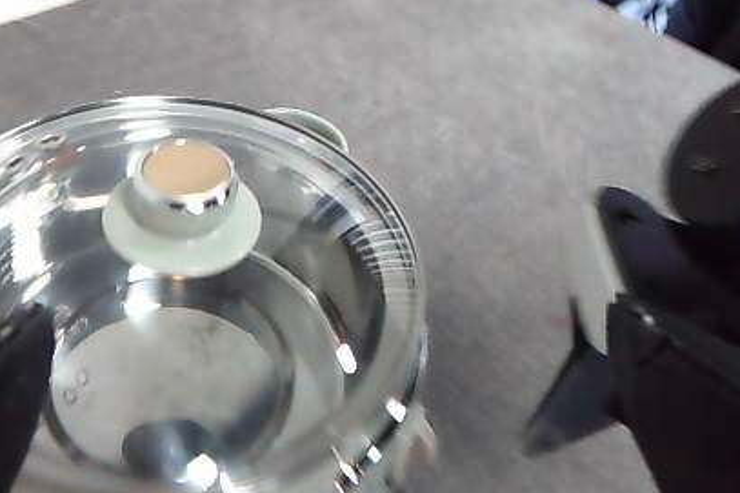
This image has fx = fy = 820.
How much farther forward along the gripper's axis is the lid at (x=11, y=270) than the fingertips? 26.2 cm.
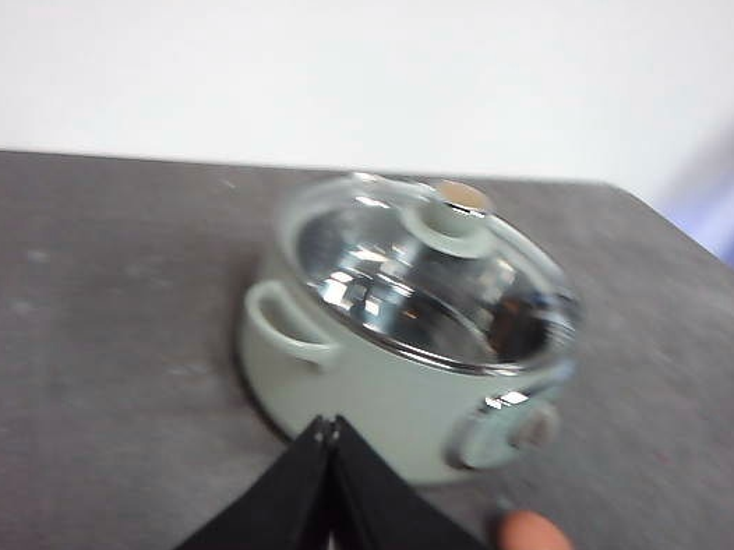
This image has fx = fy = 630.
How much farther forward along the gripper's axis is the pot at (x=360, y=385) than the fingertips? 23.5 cm.
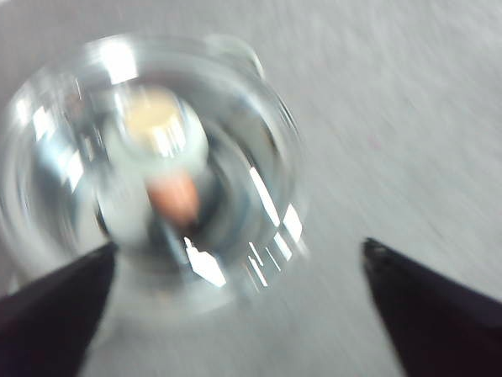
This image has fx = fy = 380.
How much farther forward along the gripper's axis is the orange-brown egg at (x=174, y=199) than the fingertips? 21.5 cm.
